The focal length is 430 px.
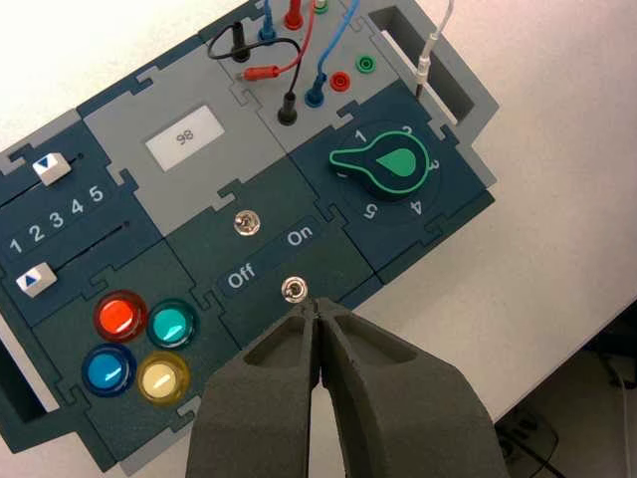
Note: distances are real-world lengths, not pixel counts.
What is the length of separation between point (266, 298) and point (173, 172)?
4.09 inches

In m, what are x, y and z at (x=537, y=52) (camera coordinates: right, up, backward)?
(0.211, 0.181, -0.431)

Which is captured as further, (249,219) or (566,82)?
(566,82)

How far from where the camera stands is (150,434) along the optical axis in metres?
0.257

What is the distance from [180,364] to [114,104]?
179 mm

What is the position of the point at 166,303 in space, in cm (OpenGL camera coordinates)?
(-9.7, -4.1, -26.7)

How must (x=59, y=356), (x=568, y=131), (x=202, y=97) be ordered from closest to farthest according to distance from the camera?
(x=59, y=356)
(x=202, y=97)
(x=568, y=131)

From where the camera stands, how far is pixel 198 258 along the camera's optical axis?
0.908 feet

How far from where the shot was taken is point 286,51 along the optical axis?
30.3 cm

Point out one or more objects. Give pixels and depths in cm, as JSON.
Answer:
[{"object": "toggle switches", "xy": [293, 289], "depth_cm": 28.2}]

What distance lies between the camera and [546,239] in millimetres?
405

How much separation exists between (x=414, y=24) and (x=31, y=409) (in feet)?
1.244

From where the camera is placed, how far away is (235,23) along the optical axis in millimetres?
278

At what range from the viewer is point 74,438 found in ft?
1.075

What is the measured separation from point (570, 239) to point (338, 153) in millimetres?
258

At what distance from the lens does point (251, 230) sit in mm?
284

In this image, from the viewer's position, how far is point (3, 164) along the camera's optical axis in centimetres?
26.5

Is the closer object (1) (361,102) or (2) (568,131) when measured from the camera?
(1) (361,102)
